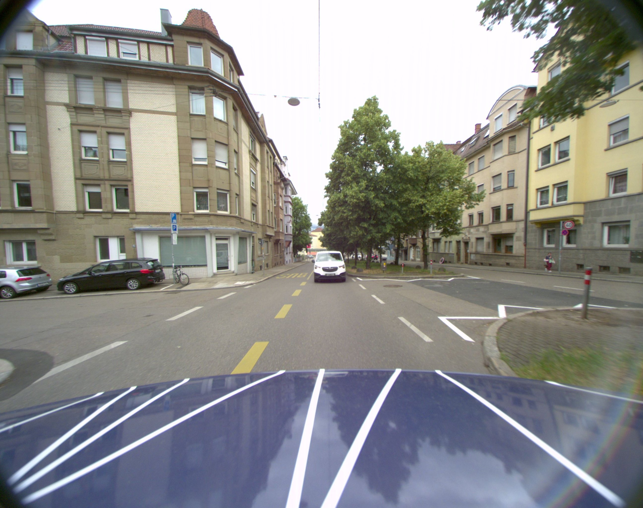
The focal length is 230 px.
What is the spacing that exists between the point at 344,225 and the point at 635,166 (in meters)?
17.7

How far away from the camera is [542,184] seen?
59.9ft

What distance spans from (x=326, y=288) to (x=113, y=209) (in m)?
14.7

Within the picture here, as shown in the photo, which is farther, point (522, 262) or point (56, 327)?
point (522, 262)

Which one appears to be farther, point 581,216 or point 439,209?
point 581,216

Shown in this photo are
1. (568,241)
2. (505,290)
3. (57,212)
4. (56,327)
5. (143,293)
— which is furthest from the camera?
(568,241)

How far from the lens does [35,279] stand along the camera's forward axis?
11.5m

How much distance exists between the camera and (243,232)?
55.1 feet

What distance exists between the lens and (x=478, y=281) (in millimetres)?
12879

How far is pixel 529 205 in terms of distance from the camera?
20244 mm

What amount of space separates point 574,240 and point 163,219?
29771mm

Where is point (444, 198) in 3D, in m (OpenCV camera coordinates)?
(7.81, -3.74, 14.50)

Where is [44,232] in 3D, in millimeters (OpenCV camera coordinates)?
(-16627, -1431, 13488)

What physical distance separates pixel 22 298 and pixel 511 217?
3916 cm

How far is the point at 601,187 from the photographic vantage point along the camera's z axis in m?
15.0

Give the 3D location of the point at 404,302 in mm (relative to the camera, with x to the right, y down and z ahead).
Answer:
(2867, 1596, 7909)

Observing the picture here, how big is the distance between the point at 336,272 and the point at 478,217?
23.4 m

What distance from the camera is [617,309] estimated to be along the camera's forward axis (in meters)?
6.31

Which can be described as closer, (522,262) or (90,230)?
(90,230)

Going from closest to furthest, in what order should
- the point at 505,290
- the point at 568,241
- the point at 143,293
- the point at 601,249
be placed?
the point at 505,290, the point at 143,293, the point at 601,249, the point at 568,241

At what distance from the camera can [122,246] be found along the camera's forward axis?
14.8m

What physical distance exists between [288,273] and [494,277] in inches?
656

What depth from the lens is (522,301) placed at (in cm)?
754
